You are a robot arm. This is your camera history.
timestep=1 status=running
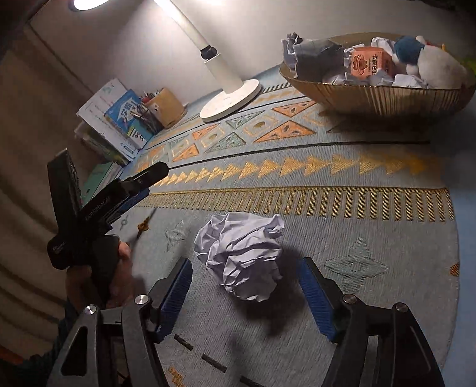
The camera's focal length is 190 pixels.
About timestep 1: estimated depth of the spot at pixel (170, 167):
36.5 centimeters.
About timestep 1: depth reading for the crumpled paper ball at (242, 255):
10.8 centimeters.
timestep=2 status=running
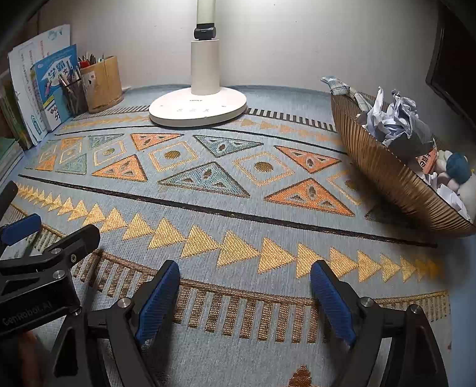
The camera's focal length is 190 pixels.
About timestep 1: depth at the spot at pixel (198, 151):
33.2 centimeters.
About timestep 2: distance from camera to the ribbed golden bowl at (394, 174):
10.9 centimeters.
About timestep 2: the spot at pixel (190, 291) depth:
10.7 centimeters.
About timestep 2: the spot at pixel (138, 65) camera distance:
32.4 centimeters.
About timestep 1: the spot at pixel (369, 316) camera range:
5.2 centimeters.
